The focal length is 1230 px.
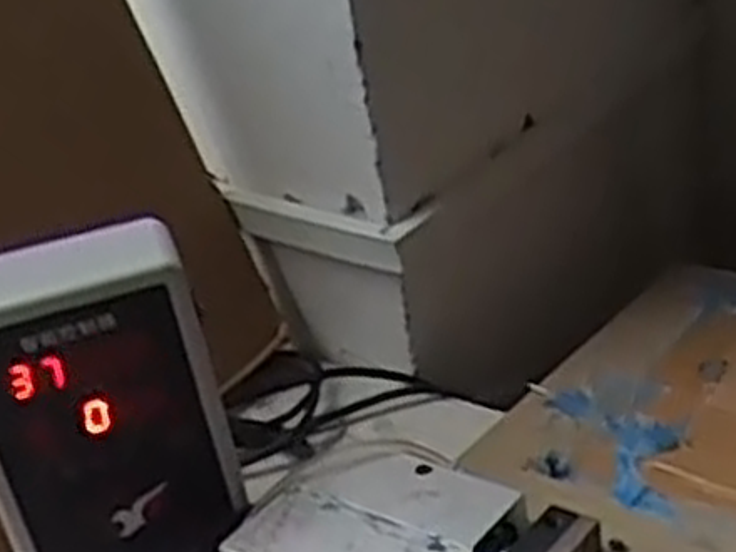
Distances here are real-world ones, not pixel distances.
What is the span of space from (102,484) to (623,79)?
1.995ft

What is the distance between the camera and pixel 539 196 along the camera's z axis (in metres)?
1.225

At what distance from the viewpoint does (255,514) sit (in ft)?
1.975

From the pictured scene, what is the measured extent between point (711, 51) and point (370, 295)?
1.225ft

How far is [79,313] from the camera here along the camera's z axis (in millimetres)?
562

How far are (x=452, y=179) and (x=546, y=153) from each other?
0.393ft

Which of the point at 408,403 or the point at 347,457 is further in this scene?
the point at 408,403

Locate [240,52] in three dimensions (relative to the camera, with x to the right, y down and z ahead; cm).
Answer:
(-7.3, -13.0, 73.4)

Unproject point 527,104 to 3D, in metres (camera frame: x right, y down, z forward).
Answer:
(0.146, -0.157, 1.118)

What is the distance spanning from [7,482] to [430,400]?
0.263 m

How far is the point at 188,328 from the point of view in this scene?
58.1cm

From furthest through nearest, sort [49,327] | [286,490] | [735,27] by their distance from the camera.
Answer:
[735,27] > [286,490] > [49,327]

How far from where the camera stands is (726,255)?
1.168 m

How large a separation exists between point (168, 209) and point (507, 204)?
539 mm

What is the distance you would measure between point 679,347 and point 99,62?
387mm

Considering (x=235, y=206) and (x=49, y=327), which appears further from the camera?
(x=235, y=206)

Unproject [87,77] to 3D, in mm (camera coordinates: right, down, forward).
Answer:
(-158, -113, 736)

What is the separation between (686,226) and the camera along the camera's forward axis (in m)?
1.167

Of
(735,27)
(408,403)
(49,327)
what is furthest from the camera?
(735,27)

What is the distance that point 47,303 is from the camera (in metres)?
0.556

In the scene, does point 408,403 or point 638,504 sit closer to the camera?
point 638,504

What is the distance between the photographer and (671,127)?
3.448 feet

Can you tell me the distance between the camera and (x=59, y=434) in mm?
581
